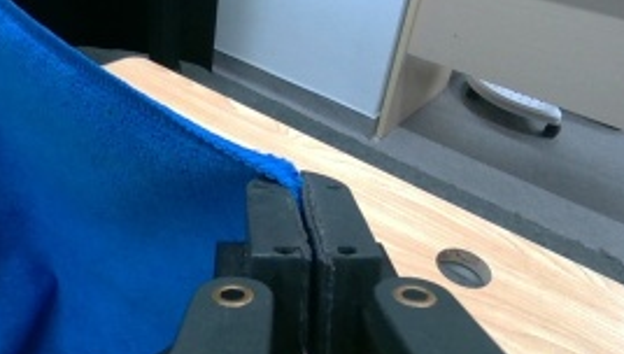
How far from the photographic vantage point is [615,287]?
1.638 feet

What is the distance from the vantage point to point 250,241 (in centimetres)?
8.0

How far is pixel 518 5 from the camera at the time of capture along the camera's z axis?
4.639 ft

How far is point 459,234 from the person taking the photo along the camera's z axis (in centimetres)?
52.5

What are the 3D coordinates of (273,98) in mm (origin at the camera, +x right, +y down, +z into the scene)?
(-148, -291, 1893)

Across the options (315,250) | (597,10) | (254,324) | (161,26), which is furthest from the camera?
(161,26)

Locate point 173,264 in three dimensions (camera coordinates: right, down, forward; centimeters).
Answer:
(-4.8, 3.0, 17.0)

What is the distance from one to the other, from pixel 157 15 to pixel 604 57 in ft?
4.29

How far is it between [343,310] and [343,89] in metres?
1.74

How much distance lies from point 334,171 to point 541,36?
107.8 cm

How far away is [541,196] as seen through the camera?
1650 mm

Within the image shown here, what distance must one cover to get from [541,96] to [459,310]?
1557 millimetres

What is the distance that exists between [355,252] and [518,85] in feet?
5.09

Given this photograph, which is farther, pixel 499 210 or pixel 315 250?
pixel 499 210

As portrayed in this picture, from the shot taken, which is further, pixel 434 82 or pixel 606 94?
pixel 434 82

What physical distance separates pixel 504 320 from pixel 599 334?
7.8 cm

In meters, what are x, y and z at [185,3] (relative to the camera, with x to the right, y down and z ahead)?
(-0.444, -0.605, 1.726)

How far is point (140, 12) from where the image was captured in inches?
66.56

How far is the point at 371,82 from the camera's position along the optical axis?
1.71 metres

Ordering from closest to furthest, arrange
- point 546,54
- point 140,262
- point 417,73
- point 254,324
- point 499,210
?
point 254,324
point 140,262
point 546,54
point 499,210
point 417,73

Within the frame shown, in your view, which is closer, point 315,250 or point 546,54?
point 315,250

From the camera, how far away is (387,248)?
49.0 cm

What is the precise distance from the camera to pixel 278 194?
9.9 centimetres
